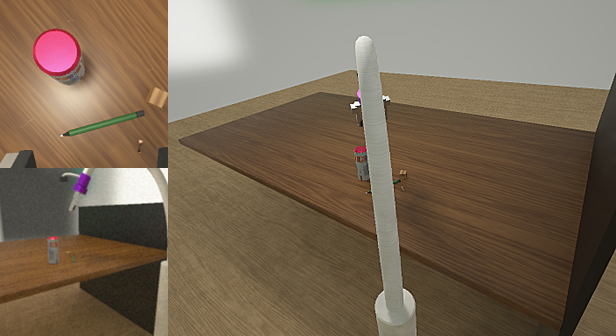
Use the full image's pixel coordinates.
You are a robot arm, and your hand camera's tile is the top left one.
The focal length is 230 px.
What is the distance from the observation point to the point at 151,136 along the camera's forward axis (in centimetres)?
38.4

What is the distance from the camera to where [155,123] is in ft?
1.264

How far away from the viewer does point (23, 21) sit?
412mm

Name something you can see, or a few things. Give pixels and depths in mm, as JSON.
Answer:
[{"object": "pen", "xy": [104, 123], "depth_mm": 379}, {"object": "can", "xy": [59, 56], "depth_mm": 267}, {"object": "block", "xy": [156, 97], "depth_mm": 365}]

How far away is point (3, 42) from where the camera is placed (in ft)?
1.345
